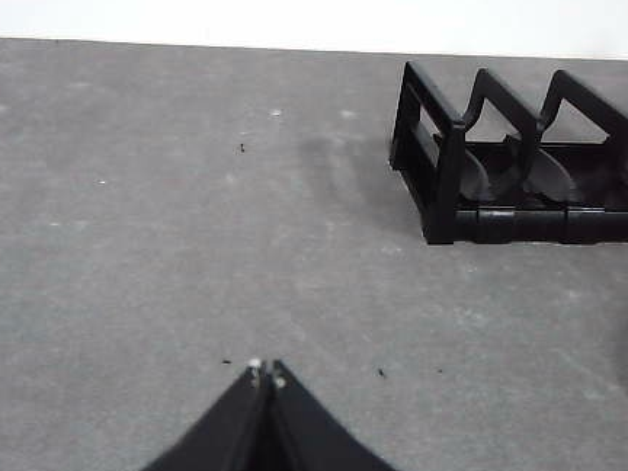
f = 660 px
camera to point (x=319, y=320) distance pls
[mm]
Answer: 340 mm.
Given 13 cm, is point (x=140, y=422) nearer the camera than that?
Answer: Nope.
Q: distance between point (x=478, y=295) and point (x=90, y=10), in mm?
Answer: 558 mm.
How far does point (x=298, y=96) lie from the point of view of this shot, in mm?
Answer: 629 mm.
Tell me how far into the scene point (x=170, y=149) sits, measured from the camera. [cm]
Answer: 50.7 cm.
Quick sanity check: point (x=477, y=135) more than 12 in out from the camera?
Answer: Yep.
